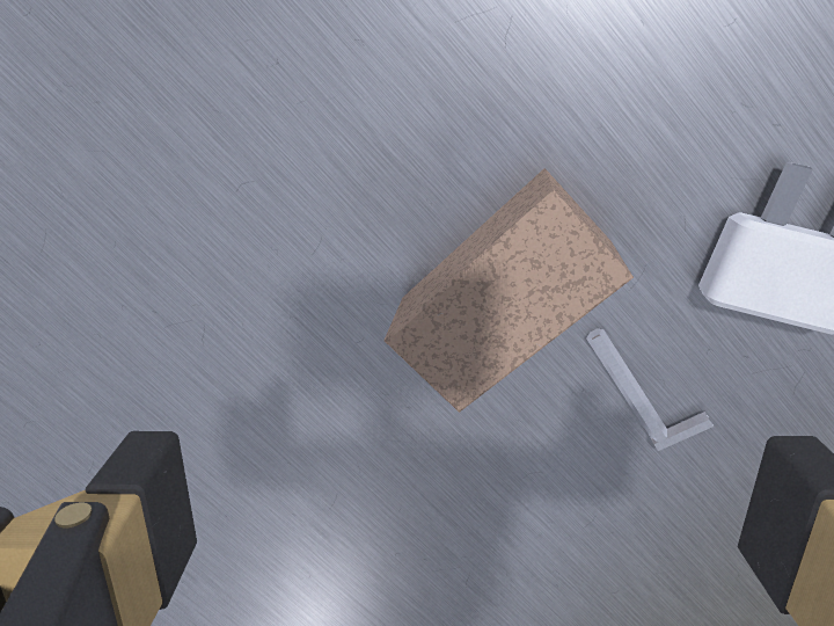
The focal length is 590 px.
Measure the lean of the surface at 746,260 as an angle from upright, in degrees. 88
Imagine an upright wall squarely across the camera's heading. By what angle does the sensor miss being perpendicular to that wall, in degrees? 24
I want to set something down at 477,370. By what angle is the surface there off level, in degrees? 0
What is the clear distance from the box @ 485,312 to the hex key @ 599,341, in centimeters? 2.2
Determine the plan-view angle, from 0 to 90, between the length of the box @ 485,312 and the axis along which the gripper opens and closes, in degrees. 46
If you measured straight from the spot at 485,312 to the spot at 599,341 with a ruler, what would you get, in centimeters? 5.7
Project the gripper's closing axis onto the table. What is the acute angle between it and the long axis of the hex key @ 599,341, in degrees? 54
